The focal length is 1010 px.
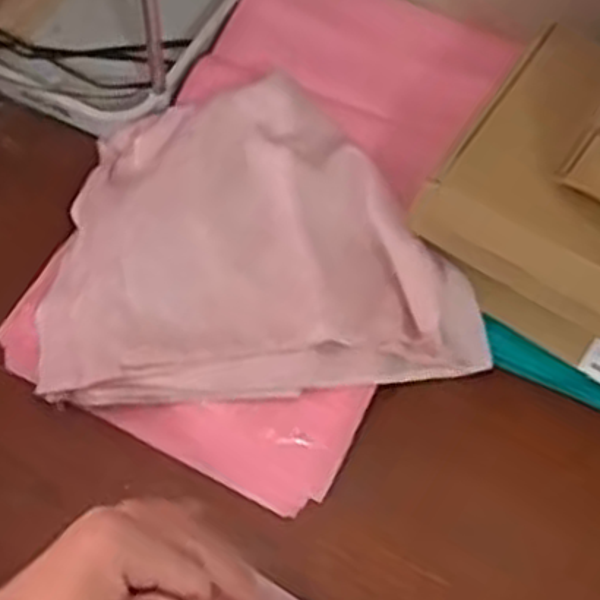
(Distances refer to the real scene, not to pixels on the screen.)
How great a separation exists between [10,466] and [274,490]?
0.199 meters

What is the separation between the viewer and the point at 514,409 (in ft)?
2.490

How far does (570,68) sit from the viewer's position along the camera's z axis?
31.28 inches

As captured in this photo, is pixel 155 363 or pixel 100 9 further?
pixel 100 9

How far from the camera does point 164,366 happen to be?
0.730 metres

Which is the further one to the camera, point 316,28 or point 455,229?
point 316,28

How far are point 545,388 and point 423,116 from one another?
0.264m

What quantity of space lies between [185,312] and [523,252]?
242mm

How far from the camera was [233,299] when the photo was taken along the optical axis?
0.743 metres

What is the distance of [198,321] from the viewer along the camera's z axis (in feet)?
2.406

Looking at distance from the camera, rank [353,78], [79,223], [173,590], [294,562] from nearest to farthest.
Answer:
[173,590]
[294,562]
[79,223]
[353,78]

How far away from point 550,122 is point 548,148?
0.084ft

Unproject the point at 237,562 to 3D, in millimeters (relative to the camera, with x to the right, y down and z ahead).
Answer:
(-32, 136, 516)

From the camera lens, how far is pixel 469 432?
0.748 m

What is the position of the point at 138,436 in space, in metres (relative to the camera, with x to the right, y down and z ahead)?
(-0.119, 0.101, 0.731)

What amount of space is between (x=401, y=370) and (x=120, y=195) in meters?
0.262

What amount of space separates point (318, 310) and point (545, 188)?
0.183 metres

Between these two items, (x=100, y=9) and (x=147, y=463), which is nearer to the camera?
(x=147, y=463)

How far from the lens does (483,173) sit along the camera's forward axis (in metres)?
0.728

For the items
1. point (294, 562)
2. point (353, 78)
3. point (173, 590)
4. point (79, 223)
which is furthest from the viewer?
point (353, 78)

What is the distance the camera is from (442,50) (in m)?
0.914

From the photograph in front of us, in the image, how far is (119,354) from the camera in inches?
28.92

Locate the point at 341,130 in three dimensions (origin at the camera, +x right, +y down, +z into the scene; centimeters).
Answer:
(3.3, -13.7, 82.7)
